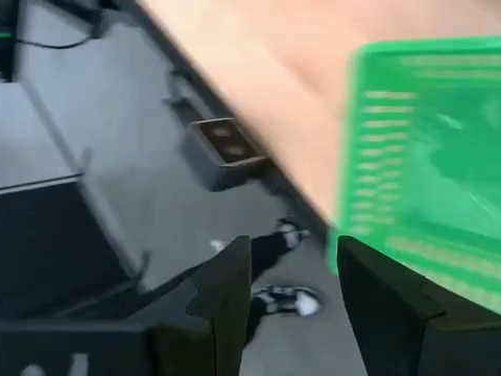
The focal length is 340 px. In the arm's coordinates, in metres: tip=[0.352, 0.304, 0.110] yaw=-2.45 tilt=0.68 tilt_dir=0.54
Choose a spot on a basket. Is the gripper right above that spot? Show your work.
Basket: at (468, 166)
Where the gripper would land: (409, 181)
Offset right in the picture: about 0.028 m
Offset up in the picture: about 0.012 m
Picture right, in the arm's axes = (cos(yaw), sin(yaw)) = (cos(-2.45), sin(-2.45)) = (-0.770, -0.638)
Picture up, in the arm's axes = (-sin(yaw), cos(yaw)) = (0.638, -0.770)
Move = offset right * picture right + offset up * picture up = 0.028 * (-0.770, -0.638) + 0.012 * (0.638, -0.770) = (-0.014, -0.027) m
New position = tip + move = (0.352, 0.304) + (-0.014, -0.027) = (0.338, 0.277) m
Length of the move = sqrt((-0.014)^2 + (-0.027)^2) = 0.030 m
Lined up (within 0.02 m)? 0.030 >= 0.02, so no
